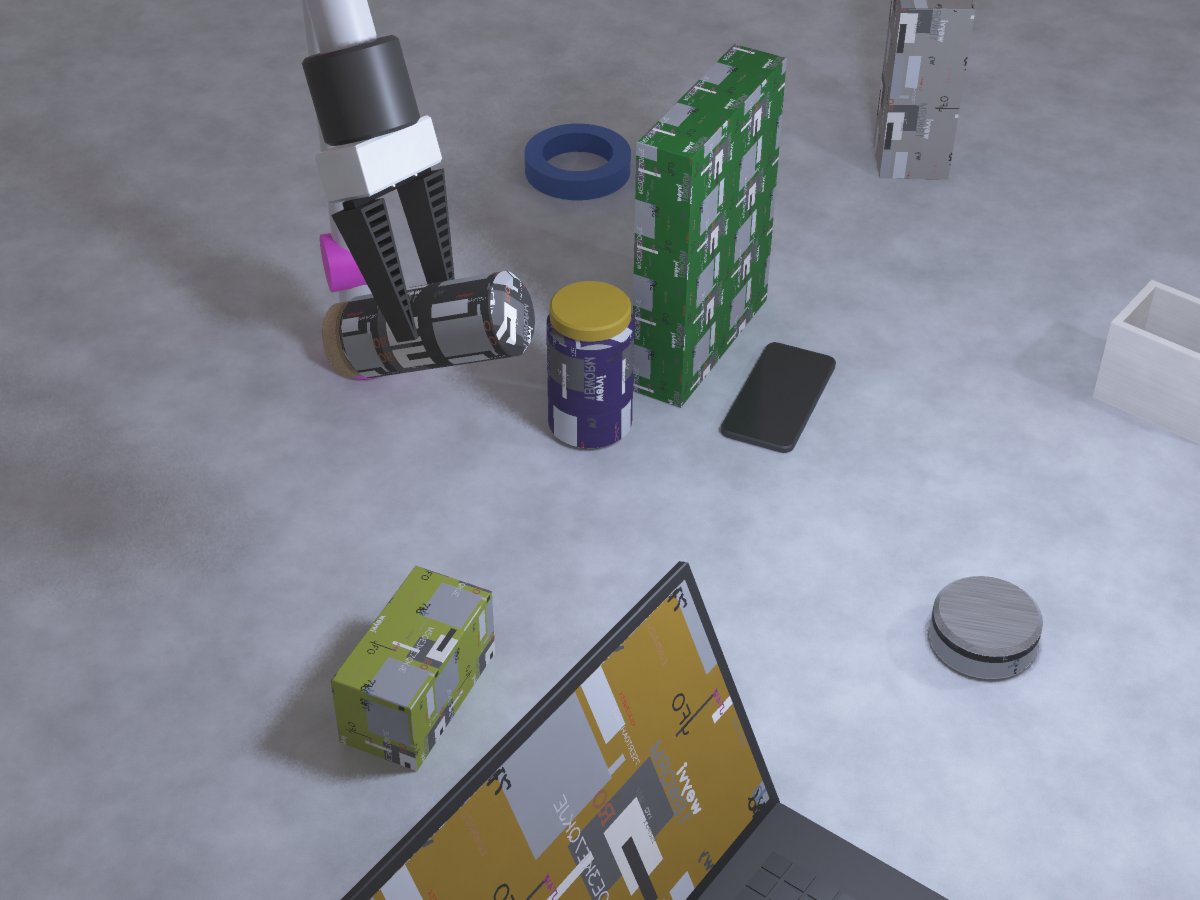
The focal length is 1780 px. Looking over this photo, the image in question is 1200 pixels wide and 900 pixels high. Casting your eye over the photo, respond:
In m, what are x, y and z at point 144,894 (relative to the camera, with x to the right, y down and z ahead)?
(-0.316, 0.309, 1.233)

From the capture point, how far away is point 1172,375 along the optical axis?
1569 millimetres

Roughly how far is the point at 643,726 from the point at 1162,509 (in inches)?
23.40

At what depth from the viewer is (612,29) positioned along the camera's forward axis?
2.150 m

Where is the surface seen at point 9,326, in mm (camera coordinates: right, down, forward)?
(-568, -119, 1710)

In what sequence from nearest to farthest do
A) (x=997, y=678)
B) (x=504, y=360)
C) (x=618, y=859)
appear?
(x=618, y=859), (x=997, y=678), (x=504, y=360)

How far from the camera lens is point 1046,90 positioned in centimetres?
204.8

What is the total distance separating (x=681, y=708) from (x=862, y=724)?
21.4 centimetres

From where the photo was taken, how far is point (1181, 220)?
1.853 meters

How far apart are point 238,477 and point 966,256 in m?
0.765

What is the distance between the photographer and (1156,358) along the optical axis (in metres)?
1.571

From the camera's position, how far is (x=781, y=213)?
6.099 feet

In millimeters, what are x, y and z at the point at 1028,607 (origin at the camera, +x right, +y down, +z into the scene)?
(336, 123, 1393)

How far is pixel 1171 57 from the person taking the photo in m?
2.106

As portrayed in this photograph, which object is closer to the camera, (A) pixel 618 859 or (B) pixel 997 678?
(A) pixel 618 859

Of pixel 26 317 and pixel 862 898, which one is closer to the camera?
pixel 862 898

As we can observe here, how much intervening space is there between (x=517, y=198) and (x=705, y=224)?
0.403 m

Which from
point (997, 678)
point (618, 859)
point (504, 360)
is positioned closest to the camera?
point (618, 859)

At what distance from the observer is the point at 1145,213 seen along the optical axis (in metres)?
1.862

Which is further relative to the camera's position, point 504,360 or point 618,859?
point 504,360

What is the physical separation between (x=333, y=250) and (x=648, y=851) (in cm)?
64.8

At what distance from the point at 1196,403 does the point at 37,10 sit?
4.753 feet

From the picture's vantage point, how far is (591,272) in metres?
1.780
